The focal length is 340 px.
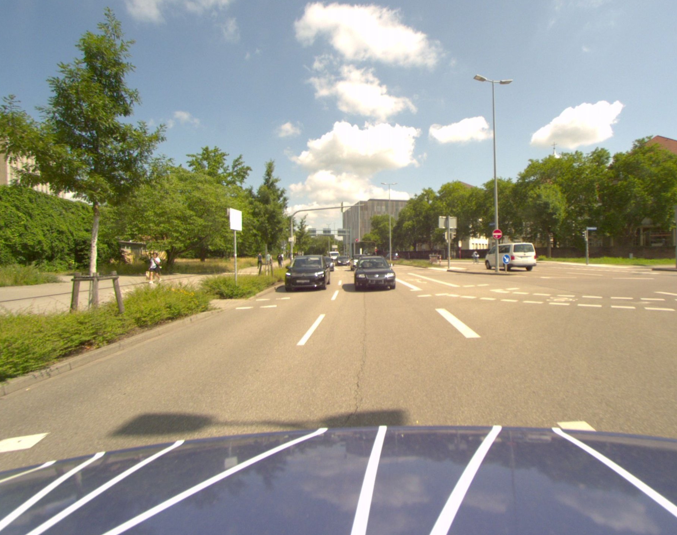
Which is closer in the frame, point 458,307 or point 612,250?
point 458,307

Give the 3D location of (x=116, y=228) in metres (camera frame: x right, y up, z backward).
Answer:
(-14.50, 2.62, -24.83)

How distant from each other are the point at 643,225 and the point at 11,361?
214 feet

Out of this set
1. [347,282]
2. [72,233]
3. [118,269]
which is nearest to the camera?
[347,282]

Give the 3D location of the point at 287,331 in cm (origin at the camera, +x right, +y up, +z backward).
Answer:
(-104, -141, -780)

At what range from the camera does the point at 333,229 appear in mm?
76552

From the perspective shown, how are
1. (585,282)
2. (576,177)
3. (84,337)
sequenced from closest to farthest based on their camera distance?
(84,337) → (585,282) → (576,177)

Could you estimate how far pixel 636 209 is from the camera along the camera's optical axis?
4600 centimetres

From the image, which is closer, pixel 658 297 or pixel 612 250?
pixel 658 297

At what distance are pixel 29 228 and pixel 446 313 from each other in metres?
28.4

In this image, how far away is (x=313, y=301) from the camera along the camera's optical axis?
41.1 ft

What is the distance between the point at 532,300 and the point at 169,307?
34.4 feet

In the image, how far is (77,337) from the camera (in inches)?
237

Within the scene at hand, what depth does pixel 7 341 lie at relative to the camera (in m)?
5.52

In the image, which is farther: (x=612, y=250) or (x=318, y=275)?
(x=612, y=250)

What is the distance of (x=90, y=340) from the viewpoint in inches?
247

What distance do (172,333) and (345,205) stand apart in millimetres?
22058

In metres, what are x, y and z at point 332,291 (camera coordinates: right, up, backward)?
(-0.11, -1.09, -15.80)

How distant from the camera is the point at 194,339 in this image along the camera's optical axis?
7621 mm

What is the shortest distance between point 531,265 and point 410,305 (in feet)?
45.8

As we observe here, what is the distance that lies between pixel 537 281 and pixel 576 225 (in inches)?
1932

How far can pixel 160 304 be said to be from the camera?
8570mm

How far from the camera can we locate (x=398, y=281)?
66.4 feet
